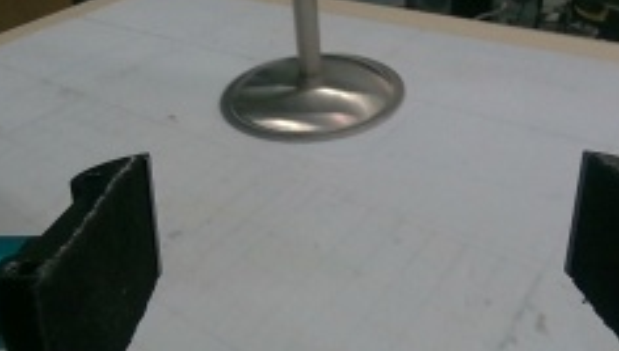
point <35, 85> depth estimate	52.3 cm
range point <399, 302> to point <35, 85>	41.3 cm
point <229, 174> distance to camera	37.7 cm
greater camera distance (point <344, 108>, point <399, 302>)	point <344, 108>
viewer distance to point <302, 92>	44.0 cm
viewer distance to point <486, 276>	28.6 cm
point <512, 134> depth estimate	38.9 cm
